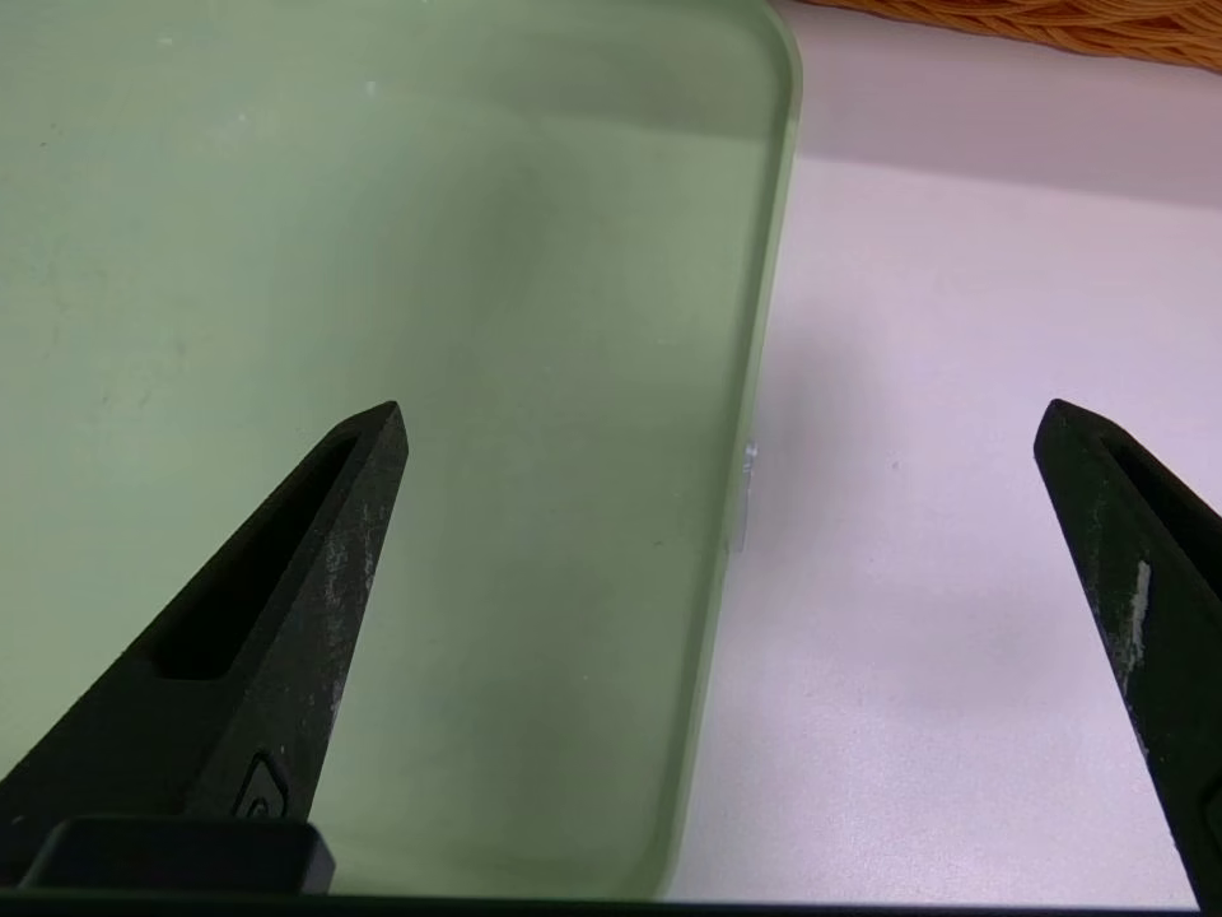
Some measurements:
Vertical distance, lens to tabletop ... 22.7 centimeters
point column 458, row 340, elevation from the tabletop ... 0.0 centimeters
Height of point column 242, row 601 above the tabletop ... 14.6 centimeters
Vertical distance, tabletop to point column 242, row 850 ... 17.1 centimeters
